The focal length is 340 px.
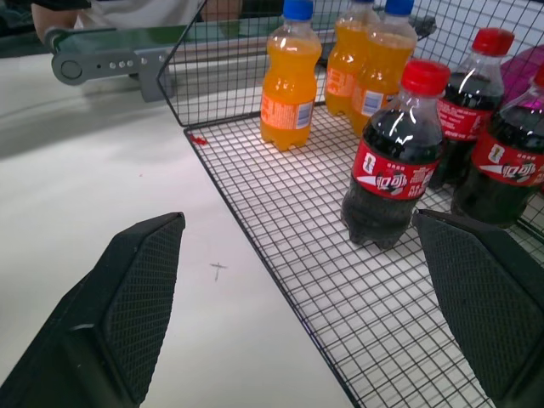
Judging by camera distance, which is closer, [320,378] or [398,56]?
[320,378]

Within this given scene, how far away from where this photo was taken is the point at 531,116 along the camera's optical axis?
0.851 ft

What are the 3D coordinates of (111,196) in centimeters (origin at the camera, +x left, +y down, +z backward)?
(15.5, -0.6, -33.0)

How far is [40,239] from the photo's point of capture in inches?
11.22

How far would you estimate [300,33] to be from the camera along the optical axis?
0.336 metres

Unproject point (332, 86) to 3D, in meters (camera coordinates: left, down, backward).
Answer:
(-0.089, -0.160, -0.459)

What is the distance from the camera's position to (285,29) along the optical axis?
33.5 cm

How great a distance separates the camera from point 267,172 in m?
0.373

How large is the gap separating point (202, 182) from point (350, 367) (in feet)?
0.735

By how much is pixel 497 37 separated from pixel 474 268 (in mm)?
308

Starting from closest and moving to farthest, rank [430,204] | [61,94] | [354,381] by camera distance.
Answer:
[354,381] < [430,204] < [61,94]

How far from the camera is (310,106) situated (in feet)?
1.264

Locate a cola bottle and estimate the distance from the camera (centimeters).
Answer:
(395, 166), 24.8 centimeters

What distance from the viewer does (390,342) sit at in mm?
237

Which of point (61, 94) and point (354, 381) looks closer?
point (354, 381)

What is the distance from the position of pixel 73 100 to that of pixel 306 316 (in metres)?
0.439

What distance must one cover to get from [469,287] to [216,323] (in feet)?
0.642

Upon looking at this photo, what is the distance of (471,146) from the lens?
0.324 meters
